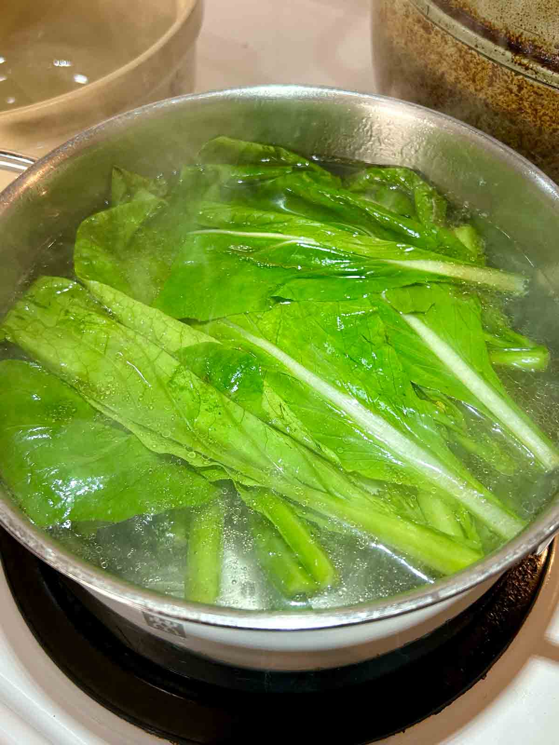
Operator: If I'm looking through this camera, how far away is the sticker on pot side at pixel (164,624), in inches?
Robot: approx. 12.9 in
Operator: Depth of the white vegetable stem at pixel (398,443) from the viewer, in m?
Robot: approx. 0.366 m
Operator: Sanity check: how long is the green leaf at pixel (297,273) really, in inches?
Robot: approx. 5.7 in
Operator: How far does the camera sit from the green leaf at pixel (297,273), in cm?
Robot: approx. 40.5 cm
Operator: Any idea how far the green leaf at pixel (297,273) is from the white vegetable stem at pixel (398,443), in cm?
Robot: approx. 8.7 cm
